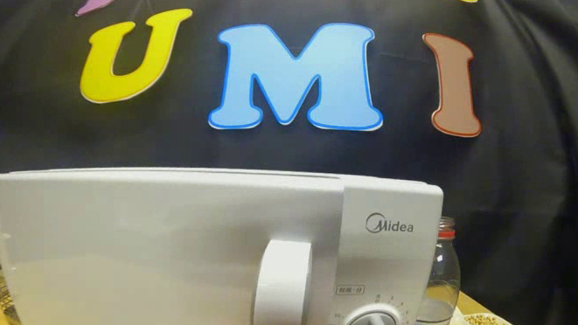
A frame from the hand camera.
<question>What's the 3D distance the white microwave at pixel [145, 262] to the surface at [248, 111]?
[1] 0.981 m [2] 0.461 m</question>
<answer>[2] 0.461 m</answer>
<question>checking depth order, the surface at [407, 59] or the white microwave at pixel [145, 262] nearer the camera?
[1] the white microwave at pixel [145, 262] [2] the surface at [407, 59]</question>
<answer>[1] the white microwave at pixel [145, 262]</answer>
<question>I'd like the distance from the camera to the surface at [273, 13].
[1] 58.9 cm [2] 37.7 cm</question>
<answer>[1] 58.9 cm</answer>
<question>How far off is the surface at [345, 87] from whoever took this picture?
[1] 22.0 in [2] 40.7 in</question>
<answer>[1] 22.0 in</answer>
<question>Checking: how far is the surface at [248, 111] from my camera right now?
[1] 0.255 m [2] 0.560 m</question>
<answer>[2] 0.560 m</answer>
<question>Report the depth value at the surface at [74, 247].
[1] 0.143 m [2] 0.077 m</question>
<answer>[1] 0.143 m</answer>
